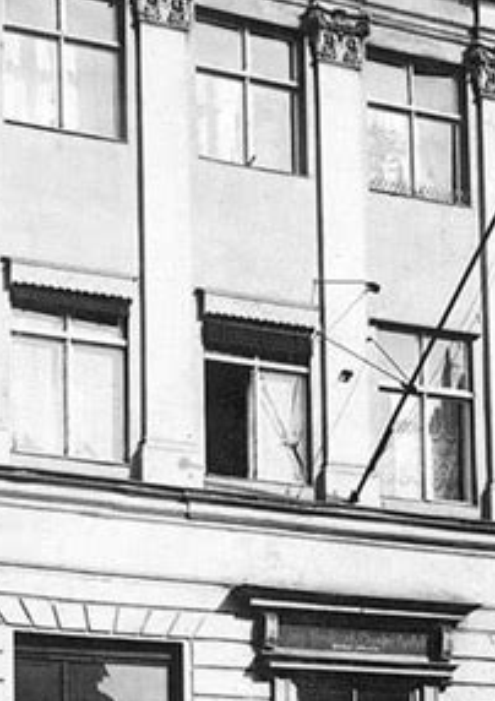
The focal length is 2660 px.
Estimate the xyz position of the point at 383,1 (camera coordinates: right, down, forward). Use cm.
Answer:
(88, -226, 1718)

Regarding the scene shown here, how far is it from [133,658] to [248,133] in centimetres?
341

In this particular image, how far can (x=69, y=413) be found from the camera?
15585 mm

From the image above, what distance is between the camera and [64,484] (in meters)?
15.3

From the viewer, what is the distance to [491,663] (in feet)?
53.6

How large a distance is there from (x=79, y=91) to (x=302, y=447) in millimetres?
2537

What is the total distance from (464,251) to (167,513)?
2714 millimetres

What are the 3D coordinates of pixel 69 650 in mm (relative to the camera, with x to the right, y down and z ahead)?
(-994, 1681, 15015)

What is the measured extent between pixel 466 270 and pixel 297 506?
75.8 inches

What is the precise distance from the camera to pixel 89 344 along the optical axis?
15648 millimetres

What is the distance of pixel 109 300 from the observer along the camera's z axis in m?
15.7

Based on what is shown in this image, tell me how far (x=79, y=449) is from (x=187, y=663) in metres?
1.38

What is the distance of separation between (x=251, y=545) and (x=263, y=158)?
2.41 meters

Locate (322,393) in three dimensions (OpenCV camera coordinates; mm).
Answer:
(455, 261, 16211)

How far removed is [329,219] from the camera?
16.5 metres

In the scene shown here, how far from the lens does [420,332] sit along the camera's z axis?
16.6 meters

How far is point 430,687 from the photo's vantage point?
1606cm

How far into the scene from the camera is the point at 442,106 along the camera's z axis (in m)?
17.2
